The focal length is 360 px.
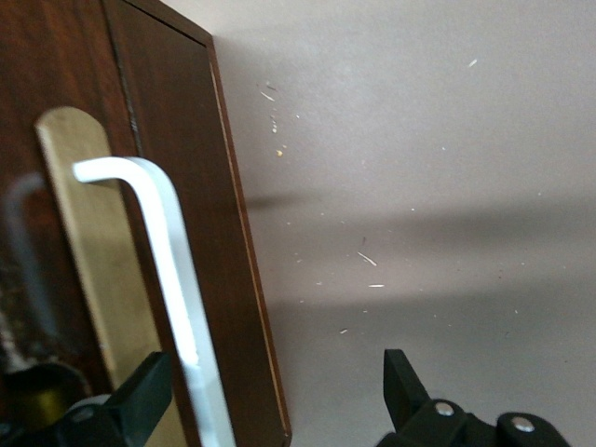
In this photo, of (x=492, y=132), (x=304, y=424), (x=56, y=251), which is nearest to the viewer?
(x=56, y=251)

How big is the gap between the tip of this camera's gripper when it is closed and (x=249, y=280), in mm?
127

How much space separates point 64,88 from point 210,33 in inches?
6.37

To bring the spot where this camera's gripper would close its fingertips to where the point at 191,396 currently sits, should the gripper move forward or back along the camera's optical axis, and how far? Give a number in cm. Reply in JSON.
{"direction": "back", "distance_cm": 2.3}

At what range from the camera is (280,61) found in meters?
0.260

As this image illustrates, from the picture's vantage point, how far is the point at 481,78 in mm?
233

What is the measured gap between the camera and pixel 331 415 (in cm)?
31.5

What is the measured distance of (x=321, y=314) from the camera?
296mm

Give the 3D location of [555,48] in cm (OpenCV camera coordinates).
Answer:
(15.7, -11.0, 22.1)

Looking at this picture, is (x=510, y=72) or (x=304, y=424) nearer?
(x=510, y=72)

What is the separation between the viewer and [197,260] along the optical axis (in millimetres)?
214

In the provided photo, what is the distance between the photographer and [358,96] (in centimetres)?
25.3

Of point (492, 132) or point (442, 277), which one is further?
point (442, 277)

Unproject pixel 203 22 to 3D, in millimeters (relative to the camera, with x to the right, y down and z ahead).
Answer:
(-72, -152, 266)

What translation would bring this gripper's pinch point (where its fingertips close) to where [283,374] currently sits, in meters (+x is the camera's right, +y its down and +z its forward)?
(-0.005, 0.068, 0.153)

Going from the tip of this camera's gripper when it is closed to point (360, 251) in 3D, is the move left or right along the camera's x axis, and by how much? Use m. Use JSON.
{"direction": "right", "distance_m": 0.056}

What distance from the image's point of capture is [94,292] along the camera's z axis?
5.20 inches

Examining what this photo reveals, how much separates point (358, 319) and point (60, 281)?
21.8cm

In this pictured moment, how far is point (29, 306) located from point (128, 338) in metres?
0.041

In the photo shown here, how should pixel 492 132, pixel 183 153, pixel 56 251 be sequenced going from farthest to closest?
pixel 492 132 > pixel 183 153 > pixel 56 251

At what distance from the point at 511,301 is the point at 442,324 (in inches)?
2.01

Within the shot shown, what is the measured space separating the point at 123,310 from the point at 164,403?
4.1 cm

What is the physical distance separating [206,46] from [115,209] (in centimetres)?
16.6

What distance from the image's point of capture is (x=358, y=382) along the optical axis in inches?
11.89

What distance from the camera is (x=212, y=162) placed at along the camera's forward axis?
0.249 metres

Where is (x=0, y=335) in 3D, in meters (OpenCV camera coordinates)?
(-0.087, 0.031, 0.104)

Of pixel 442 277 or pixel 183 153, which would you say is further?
pixel 442 277
